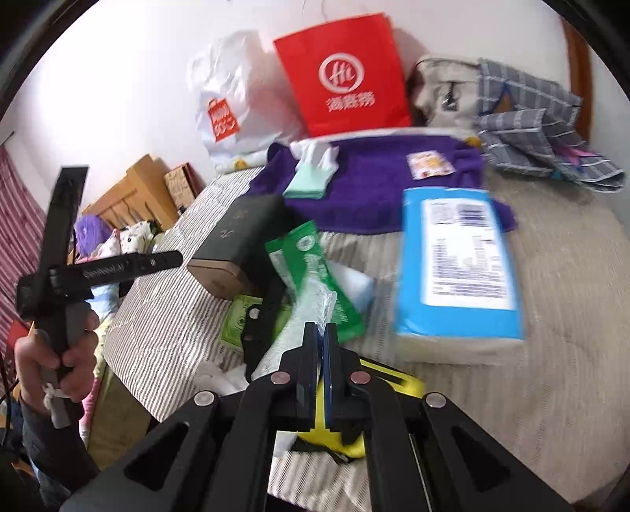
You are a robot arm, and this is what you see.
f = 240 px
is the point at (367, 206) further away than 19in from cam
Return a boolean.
false
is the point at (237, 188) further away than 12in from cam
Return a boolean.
true
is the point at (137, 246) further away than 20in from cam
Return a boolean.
true
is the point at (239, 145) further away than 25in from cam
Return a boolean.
false
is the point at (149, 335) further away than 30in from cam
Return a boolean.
false
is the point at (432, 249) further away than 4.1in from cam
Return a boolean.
true
